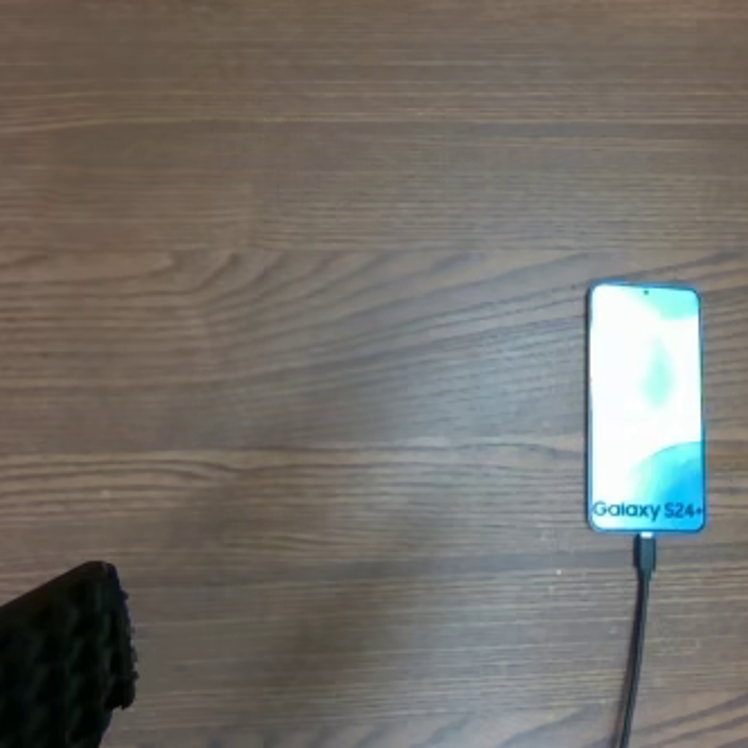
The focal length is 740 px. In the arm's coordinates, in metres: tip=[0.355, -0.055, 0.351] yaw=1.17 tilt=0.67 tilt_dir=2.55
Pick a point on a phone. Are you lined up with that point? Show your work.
Phone: at (647, 408)
Spot straight below the gripper: (393, 514)
Offset right in the picture: about 0.158 m
Offset up in the picture: about 0.066 m
Picture right, in the arm's axes = (cos(yaw), sin(yaw)) = (cos(1.17), sin(1.17)) = (0.390, 0.921)
Picture up, in the arm's axes = (-sin(yaw), cos(yaw)) = (-0.921, 0.390)
Move = offset right * picture right + offset up * picture up = 0.158 * (0.390, 0.921) + 0.066 * (-0.921, 0.390) = (0.001, 0.171) m
Target = tip + move = (0.355, -0.055) + (0.001, 0.171) = (0.356, 0.116) m
Length of the move = sqrt(0.001^2 + 0.171^2) = 0.171 m
Lined up (within 0.02 m)? 0.171 >= 0.02, so no
